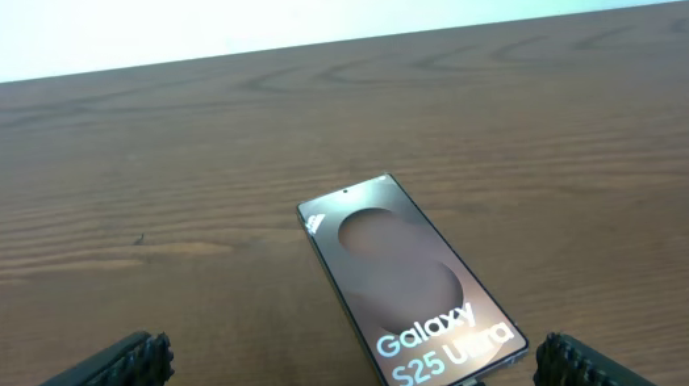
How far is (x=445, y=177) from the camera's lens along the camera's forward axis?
0.334 m

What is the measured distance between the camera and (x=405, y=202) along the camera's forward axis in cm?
30.3

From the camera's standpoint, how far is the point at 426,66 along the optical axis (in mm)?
493

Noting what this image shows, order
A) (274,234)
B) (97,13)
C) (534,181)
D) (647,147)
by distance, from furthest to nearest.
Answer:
(97,13) > (647,147) > (534,181) > (274,234)

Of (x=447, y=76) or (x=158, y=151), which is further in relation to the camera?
(x=447, y=76)

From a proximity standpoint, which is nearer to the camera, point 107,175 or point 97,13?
point 107,175

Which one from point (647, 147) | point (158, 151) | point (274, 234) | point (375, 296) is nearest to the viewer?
point (375, 296)

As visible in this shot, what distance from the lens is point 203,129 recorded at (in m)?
0.418

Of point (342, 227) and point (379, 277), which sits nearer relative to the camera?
point (379, 277)

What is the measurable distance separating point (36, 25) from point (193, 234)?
401 mm

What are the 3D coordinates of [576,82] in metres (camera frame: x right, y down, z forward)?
(0.242, -0.116, 0.441)

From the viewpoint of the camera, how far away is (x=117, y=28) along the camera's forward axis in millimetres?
527

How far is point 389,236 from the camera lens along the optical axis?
0.282m

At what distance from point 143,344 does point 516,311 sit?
20.7 centimetres

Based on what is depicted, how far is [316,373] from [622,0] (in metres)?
0.662

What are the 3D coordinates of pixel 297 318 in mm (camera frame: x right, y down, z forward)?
(-27, 73, 245)

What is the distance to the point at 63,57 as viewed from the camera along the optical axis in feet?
1.767

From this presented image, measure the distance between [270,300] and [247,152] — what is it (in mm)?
165

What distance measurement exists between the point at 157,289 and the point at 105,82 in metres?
0.363

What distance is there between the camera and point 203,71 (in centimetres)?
52.7

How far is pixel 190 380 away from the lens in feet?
0.725

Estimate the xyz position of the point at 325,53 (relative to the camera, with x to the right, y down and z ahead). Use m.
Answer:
(-0.024, -0.175, 0.540)

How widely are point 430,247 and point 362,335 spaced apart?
2.97 inches
